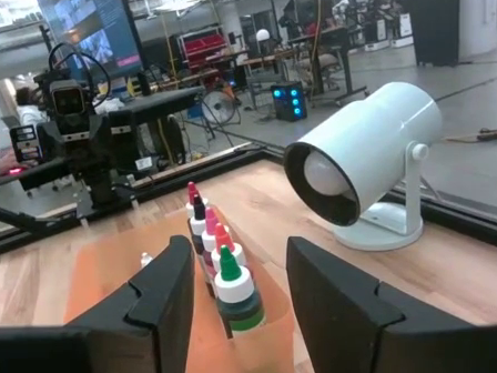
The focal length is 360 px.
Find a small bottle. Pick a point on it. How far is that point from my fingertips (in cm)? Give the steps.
Where the fingertips would meet: pixel (241, 249), depth: about 10.9 cm
Small bottle: pixel (241, 308), depth: about 25.8 cm
Forward = object depth - fingertip depth = 25.8 - 10.9 = 14.9 cm
Right of the fingertips: about 1.4 cm
Down from the fingertips: about 6.8 cm
Distance = sqrt(forward^2 + right^2 + down^2) = sqrt(14.9^2 + 1.4^2 + 6.8^2) = 16.4 cm
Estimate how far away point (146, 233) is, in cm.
47.1
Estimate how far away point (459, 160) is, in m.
2.548
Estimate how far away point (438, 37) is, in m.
4.387
